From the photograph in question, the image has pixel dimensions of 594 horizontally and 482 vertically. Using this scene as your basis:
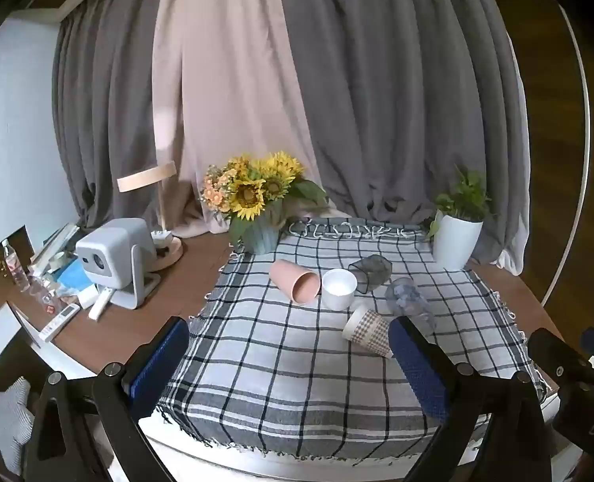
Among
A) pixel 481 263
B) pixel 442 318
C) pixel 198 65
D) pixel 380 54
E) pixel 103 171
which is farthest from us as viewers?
pixel 103 171

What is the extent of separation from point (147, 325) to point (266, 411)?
318 mm

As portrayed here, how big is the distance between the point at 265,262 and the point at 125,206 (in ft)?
1.961

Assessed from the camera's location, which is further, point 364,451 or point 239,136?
point 239,136

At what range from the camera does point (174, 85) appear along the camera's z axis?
1.851 ft

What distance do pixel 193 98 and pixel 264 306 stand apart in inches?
24.20

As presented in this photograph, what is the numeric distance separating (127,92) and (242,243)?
0.672m

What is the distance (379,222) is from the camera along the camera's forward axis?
2.432ft

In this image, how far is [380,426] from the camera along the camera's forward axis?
0.806 ft

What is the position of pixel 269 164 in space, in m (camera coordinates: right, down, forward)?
(-0.069, -0.195, 0.595)

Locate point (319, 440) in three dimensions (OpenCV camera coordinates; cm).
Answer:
(3.4, 26.7, 24.3)

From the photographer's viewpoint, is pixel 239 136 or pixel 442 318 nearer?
pixel 442 318

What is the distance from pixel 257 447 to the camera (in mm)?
301

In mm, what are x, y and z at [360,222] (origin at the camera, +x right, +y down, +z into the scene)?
(199, -58, 746)

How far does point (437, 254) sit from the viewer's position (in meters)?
0.596

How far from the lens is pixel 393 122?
1.934 ft

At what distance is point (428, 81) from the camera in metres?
0.510

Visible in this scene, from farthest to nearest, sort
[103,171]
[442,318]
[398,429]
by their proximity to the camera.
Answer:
[103,171] → [442,318] → [398,429]

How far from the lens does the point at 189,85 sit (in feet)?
1.840

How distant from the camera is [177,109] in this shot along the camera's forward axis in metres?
0.616

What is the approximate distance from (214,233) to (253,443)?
2.217 ft

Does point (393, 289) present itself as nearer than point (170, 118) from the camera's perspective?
Yes

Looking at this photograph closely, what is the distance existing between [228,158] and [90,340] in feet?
2.016
